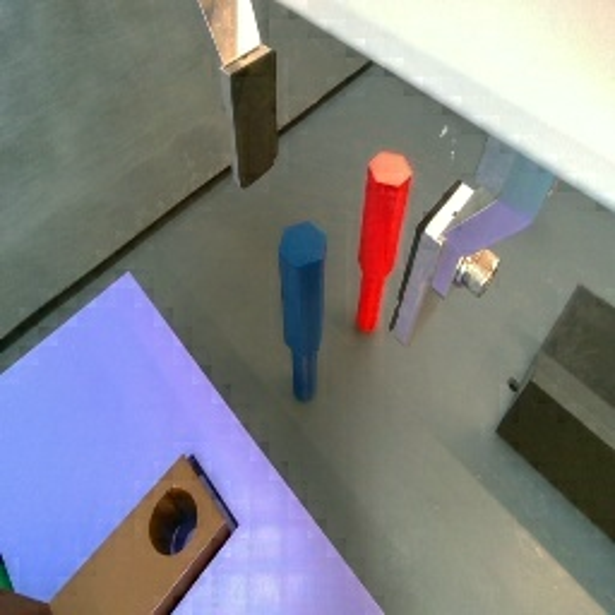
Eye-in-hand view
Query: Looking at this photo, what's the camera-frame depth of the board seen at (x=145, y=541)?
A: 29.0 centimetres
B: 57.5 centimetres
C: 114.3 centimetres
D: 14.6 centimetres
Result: D: 14.6 centimetres
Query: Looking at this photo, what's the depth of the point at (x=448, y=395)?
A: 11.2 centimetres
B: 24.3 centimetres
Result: B: 24.3 centimetres
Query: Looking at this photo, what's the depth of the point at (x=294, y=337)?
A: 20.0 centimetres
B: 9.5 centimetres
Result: A: 20.0 centimetres
